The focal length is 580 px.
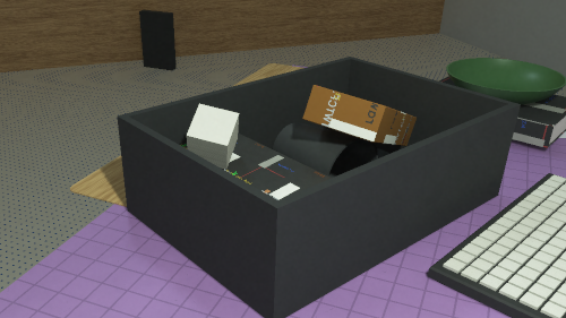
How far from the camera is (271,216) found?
470 millimetres

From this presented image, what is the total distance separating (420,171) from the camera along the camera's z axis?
0.595 meters

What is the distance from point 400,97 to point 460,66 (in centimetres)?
24.9

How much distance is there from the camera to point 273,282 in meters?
0.493

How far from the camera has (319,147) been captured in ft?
2.190

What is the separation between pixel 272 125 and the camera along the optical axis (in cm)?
79.0

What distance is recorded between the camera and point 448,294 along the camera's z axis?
0.565 m

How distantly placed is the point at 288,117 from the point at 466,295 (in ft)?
1.152

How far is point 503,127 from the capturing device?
689 millimetres

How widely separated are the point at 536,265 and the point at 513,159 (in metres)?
0.298

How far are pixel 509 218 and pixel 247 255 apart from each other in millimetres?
325

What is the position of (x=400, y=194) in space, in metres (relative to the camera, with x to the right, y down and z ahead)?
(0.115, 0.035, 0.583)

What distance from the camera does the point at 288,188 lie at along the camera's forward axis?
0.578 metres

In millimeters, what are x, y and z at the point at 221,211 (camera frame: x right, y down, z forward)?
(-56, 47, 524)

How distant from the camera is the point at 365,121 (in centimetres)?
61.8

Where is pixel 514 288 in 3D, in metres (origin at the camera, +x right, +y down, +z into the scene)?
(0.215, 0.121, 0.551)
